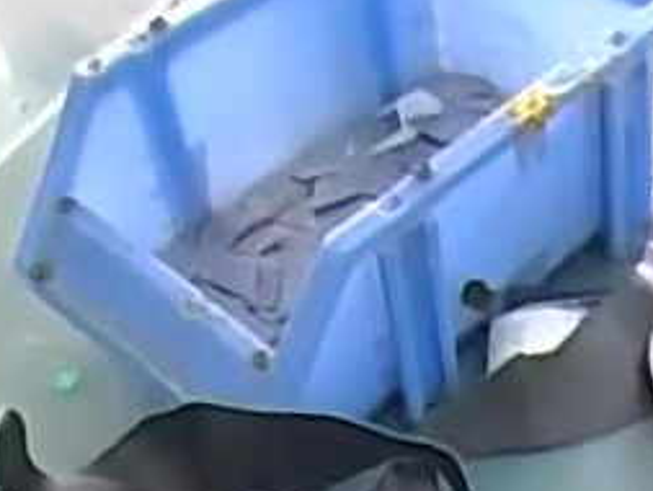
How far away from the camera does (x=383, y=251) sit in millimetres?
378

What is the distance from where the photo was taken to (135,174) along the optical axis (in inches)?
18.21

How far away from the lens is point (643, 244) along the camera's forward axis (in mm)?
448

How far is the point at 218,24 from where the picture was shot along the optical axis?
46.2 cm

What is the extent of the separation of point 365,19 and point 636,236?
12.0 cm

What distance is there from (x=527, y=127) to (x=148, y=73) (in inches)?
4.76

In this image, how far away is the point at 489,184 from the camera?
0.400m

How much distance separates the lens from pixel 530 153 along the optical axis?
0.413 m

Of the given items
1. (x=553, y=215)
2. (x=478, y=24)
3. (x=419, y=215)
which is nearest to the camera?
(x=419, y=215)

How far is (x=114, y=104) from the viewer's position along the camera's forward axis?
0.446 metres

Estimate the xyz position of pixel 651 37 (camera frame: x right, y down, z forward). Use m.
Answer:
(0.091, -0.058, 0.413)

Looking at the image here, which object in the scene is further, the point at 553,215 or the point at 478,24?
the point at 478,24

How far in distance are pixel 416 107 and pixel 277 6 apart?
69mm

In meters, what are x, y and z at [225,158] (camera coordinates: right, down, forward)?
(-0.032, -0.028, 0.486)

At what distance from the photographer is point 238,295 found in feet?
1.496

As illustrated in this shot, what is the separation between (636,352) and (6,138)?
251 mm

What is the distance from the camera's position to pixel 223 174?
0.488 m

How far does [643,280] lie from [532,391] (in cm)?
4.9

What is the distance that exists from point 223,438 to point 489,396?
0.262 ft

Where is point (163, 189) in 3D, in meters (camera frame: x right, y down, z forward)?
(-0.051, -0.017, 0.472)

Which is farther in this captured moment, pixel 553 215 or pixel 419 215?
pixel 553 215

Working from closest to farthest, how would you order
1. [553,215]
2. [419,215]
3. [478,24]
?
[419,215] < [553,215] < [478,24]
